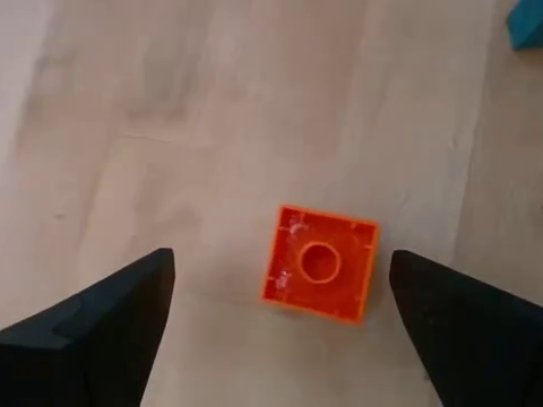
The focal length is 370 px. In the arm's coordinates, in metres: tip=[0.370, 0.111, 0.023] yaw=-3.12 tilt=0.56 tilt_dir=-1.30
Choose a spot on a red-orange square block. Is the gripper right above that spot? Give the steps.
Red-orange square block: at (325, 242)
Going straight down, the gripper lands at: (288, 271)
Offset right in the picture ≈ 0.012 m
Offset up in the picture ≈ 0.009 m
Picture right, in the arm's axes = (cos(yaw), sin(yaw)) = (cos(-3.12), sin(-3.12)) = (-1.000, -0.022)
Picture up, in the arm's axes = (-sin(yaw), cos(yaw)) = (0.022, -1.000)
Move = offset right × picture right + offset up × picture up = 0.012 × (-1.000, -0.022) + 0.009 × (0.022, -1.000) = (-0.012, -0.009) m
Goal = tip + move = (0.370, 0.111) + (-0.012, -0.009) = (0.358, 0.102) m
Distance to move = √((-0.012)² + (-0.009)²) = 0.015 m
Lined up (within 0.02 m)? 0.015 < 0.02, so yes
